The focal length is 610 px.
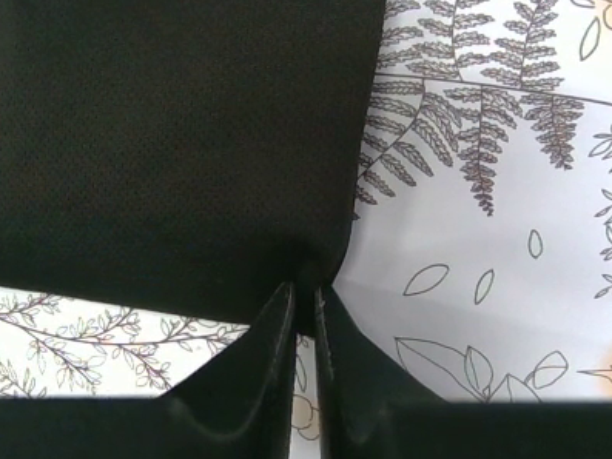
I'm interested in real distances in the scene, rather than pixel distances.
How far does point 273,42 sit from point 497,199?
0.064 metres

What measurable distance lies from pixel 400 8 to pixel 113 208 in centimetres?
8.9

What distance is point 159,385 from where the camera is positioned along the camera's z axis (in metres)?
0.171

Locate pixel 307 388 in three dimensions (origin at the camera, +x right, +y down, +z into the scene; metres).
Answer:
(0.000, 0.041, 0.158)

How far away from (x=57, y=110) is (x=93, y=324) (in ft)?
0.200

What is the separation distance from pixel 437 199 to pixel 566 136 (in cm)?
3.1

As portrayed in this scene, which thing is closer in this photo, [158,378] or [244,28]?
[244,28]

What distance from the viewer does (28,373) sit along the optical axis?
0.607ft

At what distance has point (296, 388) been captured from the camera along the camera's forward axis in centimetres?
15.9

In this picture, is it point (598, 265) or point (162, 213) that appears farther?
point (162, 213)

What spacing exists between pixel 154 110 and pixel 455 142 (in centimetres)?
7.6

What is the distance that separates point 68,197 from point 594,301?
0.441ft

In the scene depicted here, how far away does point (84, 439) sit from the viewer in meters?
0.034

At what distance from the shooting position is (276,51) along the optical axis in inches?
5.66

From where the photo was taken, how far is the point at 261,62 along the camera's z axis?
0.145 m

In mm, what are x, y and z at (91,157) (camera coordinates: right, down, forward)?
(-57, -19, 161)

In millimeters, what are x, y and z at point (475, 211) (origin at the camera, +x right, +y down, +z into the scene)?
(39, -4, 139)

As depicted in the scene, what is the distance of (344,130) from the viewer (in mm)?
143

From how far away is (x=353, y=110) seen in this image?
142mm

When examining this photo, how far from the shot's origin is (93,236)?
0.164 m

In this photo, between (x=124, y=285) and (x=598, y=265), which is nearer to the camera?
(x=598, y=265)
